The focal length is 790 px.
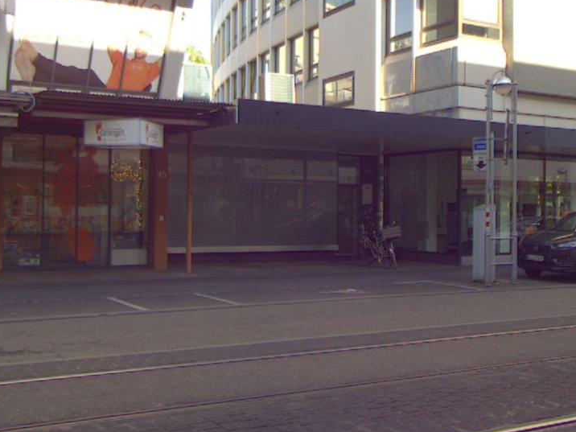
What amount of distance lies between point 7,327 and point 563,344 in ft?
22.1

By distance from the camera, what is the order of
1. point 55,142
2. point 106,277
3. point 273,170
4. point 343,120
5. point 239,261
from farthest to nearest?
point 273,170, point 55,142, point 239,261, point 343,120, point 106,277

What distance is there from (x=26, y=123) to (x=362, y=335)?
11.5 metres

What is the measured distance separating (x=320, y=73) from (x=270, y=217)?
8.10m

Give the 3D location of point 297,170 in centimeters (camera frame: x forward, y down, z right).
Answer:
(2459, -135, 29)

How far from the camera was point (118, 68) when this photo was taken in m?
18.3

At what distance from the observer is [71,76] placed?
58.6ft

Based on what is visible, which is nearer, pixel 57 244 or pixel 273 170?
pixel 57 244

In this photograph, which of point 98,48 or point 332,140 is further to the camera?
point 332,140

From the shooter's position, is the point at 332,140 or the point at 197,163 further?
the point at 332,140

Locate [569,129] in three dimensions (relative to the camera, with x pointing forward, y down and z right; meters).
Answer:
(21.91, -2.30, 7.72)

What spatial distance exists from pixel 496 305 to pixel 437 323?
3125 mm

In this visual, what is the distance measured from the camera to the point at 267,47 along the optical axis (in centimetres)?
3315

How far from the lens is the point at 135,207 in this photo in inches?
780

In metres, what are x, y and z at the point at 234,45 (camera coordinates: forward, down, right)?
(38.14, -7.95, -2.62)

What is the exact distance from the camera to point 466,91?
22402mm

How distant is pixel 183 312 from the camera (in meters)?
11.5

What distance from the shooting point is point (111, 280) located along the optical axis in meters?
16.1

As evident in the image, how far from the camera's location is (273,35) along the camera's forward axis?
32.4m

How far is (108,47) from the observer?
1797 cm

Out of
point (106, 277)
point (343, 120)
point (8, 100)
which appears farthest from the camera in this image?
point (343, 120)

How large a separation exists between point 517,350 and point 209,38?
1819 inches

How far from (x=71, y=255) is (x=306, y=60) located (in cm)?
1429
